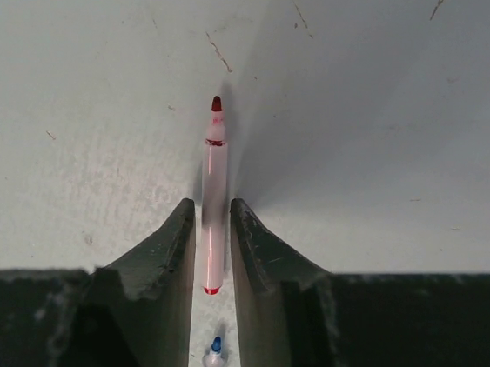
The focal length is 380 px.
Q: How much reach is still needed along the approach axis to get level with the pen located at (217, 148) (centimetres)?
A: 1.0 centimetres
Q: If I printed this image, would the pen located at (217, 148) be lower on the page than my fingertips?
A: no
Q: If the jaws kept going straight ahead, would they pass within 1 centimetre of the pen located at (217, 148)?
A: no
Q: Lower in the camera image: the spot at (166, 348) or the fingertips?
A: the spot at (166, 348)
